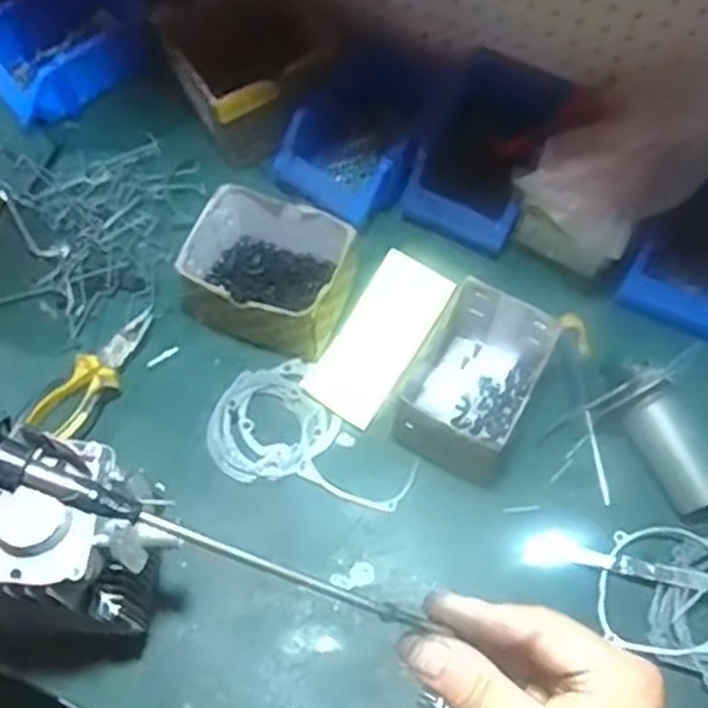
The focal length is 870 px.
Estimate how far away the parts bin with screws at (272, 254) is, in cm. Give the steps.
Opposite edges: (183, 242), (347, 300)
Physical size ≈ 17.1 cm
Apparent size = sqrt((347 - 183)^2 + (300 - 242)^2) = 174 px
Distance = focal length * physical size / apparent size = 870 * 17.1 / 174 = 85.5 cm
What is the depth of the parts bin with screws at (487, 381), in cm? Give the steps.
Opposite edges: (515, 297), (432, 463)
Physical size ≈ 17.6 cm
Apparent size = sqrt((515 - 432)^2 + (463 - 297)^2) = 186 px
Distance = focal length * physical size / apparent size = 870 * 17.6 / 186 = 82.3 cm
